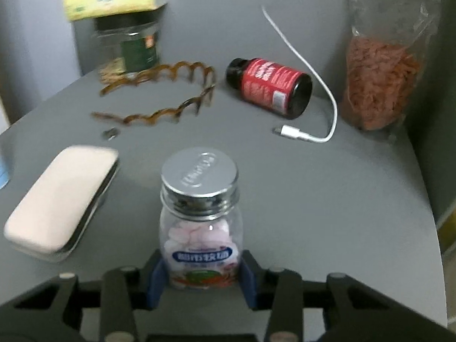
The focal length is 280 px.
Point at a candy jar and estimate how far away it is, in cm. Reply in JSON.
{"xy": [200, 223], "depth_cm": 10.7}
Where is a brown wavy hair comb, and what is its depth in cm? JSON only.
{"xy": [165, 95], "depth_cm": 33.6}
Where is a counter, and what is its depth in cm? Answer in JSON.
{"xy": [327, 201], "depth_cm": 21.0}
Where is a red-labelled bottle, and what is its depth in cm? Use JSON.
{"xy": [269, 88], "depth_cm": 28.8}
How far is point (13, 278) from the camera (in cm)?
16.1
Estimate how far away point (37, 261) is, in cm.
17.2
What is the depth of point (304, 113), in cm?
30.9
